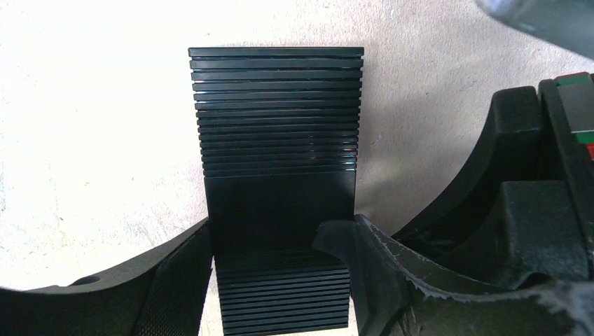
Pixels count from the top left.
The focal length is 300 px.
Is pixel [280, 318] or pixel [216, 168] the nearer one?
pixel [216, 168]
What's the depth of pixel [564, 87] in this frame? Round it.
about 8 cm
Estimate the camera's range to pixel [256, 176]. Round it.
about 13 cm
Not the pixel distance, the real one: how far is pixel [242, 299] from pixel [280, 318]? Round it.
about 2 cm
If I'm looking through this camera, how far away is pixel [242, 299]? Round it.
about 15 cm
